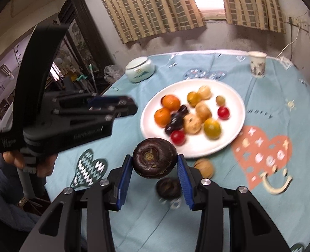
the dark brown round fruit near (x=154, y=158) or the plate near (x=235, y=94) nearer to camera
The dark brown round fruit is nearer the lens.
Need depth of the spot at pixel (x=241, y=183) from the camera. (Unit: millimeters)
It's roughly 175 mm from the lens.
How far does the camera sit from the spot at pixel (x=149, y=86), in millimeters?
About 488 mm.
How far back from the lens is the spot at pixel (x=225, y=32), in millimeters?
I'd say 697 mm.
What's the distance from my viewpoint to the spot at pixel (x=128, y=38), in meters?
Depth: 1.112 m.
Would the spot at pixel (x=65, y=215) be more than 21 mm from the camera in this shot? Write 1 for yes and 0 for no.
1
